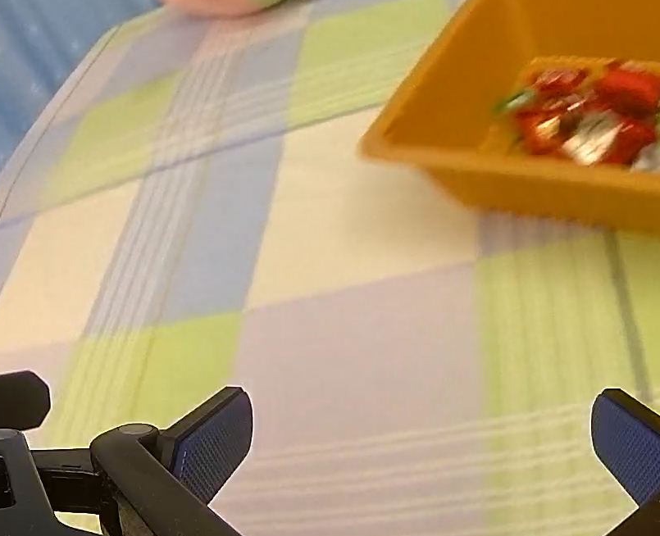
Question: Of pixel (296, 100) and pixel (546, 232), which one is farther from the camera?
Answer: Pixel (296, 100).

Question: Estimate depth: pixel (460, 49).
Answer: 0.377 metres.

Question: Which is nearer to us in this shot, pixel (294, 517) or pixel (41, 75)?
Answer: Pixel (294, 517).

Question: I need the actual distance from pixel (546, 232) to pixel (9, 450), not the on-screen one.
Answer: 0.301 metres.

